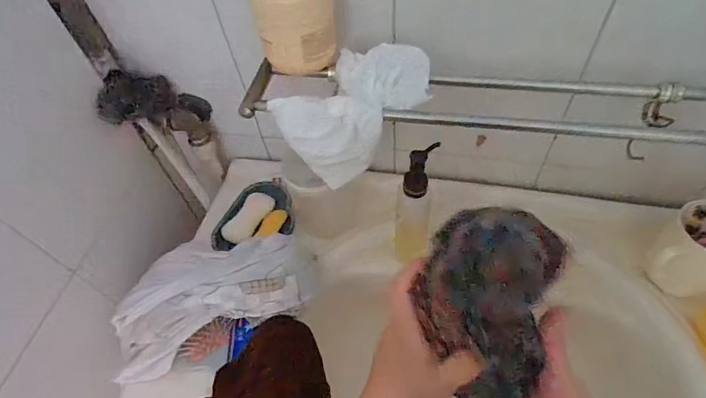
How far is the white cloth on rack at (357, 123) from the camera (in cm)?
44.6
